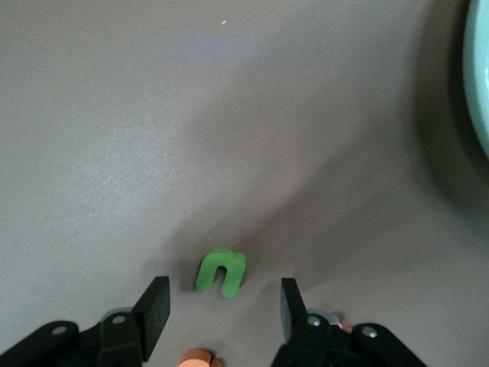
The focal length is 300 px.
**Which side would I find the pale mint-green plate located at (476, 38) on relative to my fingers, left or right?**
Hmm, right.

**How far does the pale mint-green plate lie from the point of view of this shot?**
The depth is 12.0 cm.

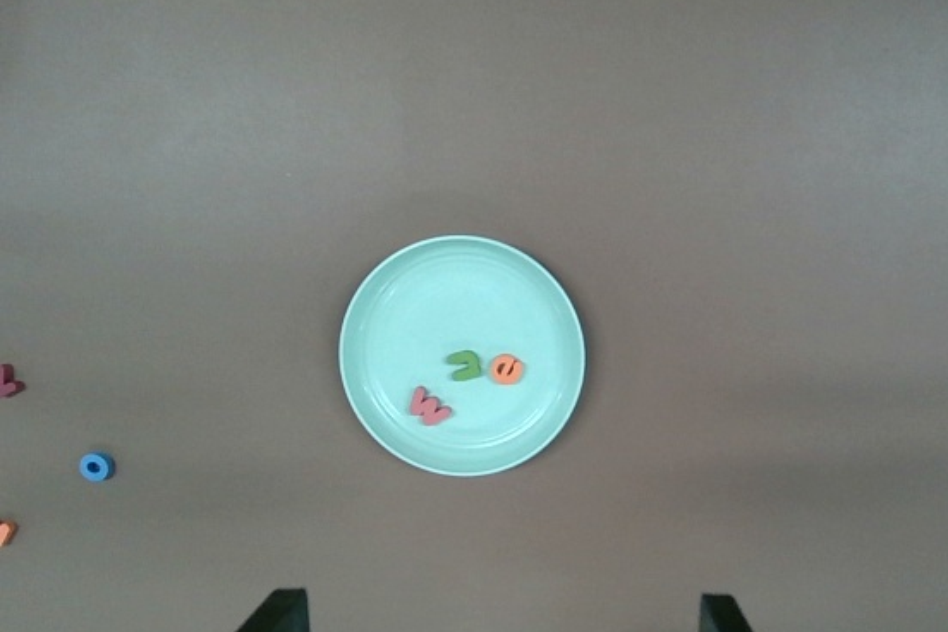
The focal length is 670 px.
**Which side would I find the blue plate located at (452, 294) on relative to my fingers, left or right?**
Hmm, left.

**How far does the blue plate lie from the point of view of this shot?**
The depth is 54.3 cm.

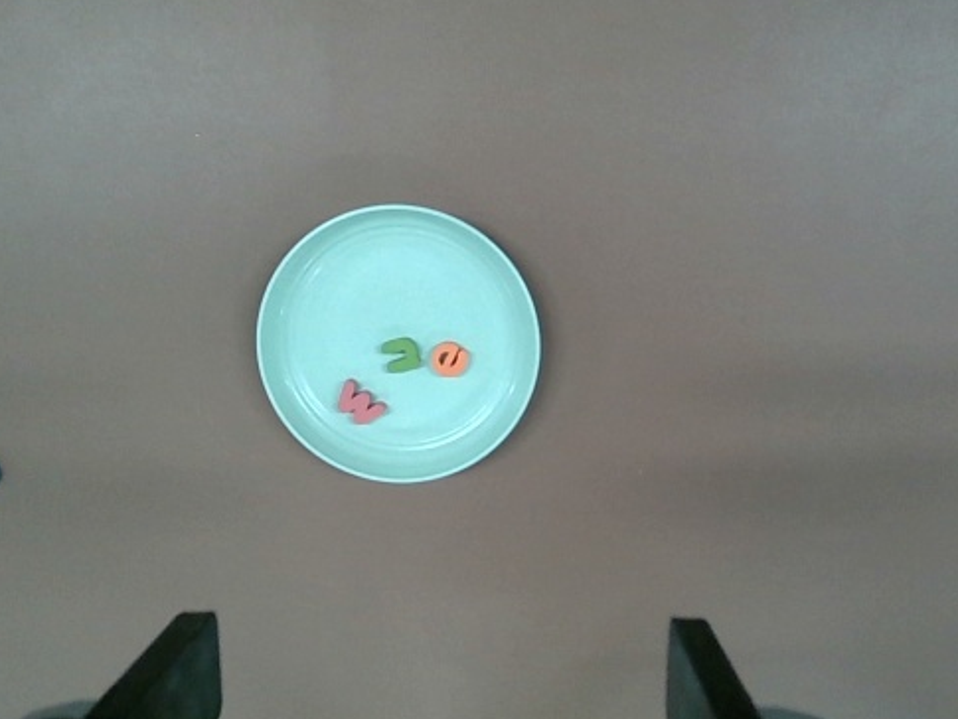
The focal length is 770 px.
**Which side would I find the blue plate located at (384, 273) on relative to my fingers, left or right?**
Hmm, left.

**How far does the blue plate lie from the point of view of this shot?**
The depth is 54.1 cm.

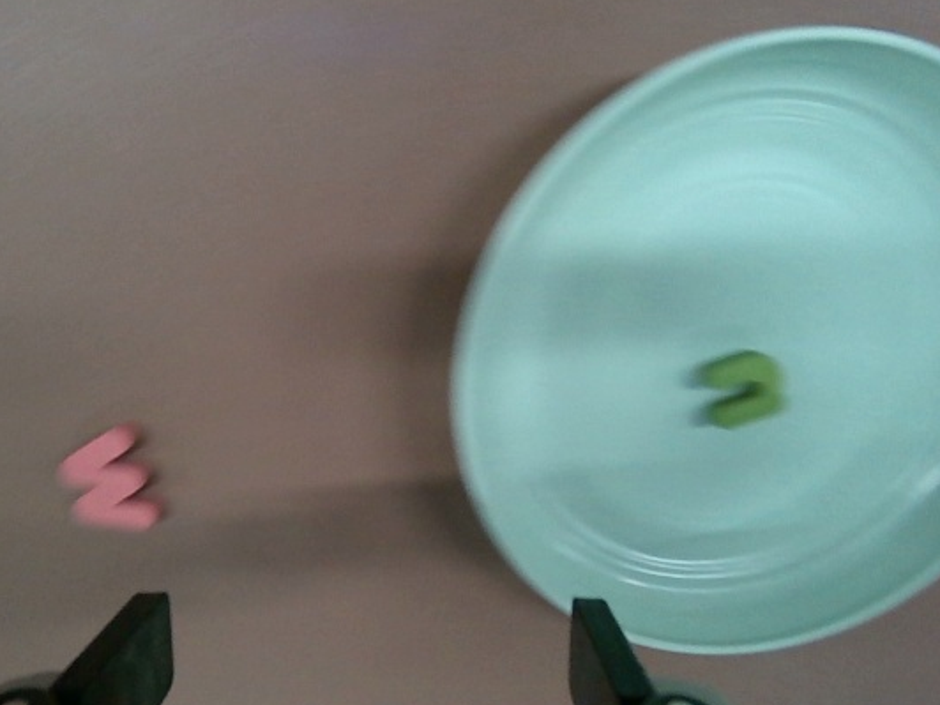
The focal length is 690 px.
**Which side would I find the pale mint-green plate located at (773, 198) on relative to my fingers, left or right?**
Hmm, right.

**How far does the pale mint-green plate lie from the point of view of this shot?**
The depth is 21.0 cm.

